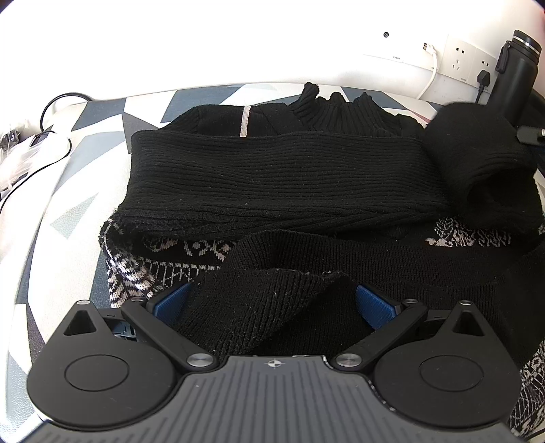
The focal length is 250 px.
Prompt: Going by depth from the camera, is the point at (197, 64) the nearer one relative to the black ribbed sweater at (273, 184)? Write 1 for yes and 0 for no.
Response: 0

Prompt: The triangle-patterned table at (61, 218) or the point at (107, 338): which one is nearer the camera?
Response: Depth-wise, of the triangle-patterned table at (61, 218) and the point at (107, 338), the nearer is the point at (107, 338).

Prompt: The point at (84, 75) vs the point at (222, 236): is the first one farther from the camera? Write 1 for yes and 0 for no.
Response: 1

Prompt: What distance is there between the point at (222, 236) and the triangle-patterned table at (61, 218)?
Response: The triangle-patterned table at (61, 218) lies at a distance from the point at (222, 236) of about 18.3 centimetres.

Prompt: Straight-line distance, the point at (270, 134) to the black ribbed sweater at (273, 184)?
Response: The 3D distance between the point at (270, 134) and the black ribbed sweater at (273, 184) comes to 8.4 centimetres.

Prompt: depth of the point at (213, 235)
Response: The point at (213, 235) appears at a camera distance of 15.6 centimetres.

